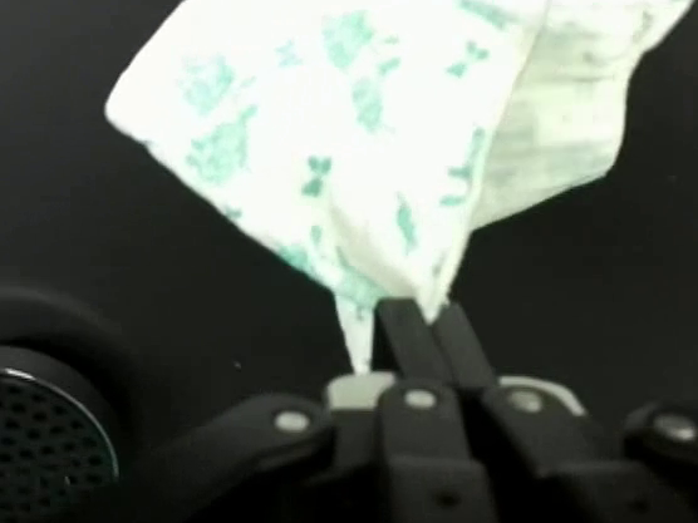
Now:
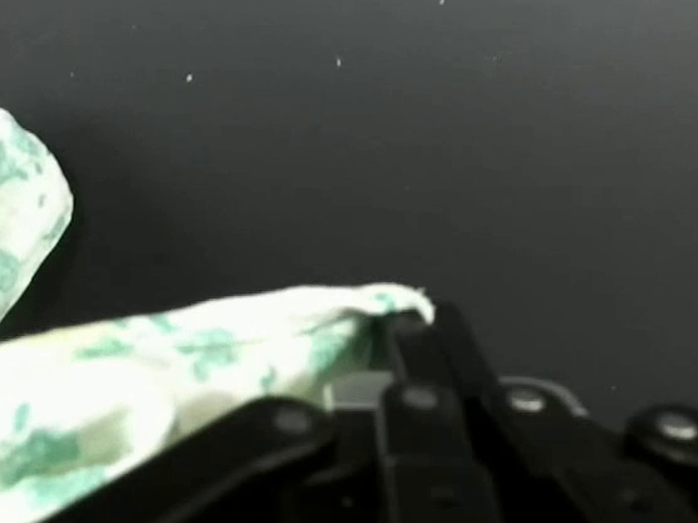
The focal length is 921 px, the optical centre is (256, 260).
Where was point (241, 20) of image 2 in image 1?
out of view
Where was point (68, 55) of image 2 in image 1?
out of view
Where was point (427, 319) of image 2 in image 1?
on the gripper
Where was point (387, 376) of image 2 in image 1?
on the gripper
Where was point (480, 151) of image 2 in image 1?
out of view
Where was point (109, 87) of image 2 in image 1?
out of view
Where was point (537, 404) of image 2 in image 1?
on the gripper
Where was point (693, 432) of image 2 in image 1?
on the gripper
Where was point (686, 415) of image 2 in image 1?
on the gripper
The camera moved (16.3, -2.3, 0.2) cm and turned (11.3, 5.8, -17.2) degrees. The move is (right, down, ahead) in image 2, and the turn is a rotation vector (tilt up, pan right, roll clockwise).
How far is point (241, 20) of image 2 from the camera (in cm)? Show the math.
Match in image 1: out of view, so can't triangulate
Estimated depth ≈ 27.8 cm
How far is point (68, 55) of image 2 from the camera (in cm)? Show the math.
Match in image 1: out of view, so can't triangulate
Estimated depth ≈ 28.5 cm
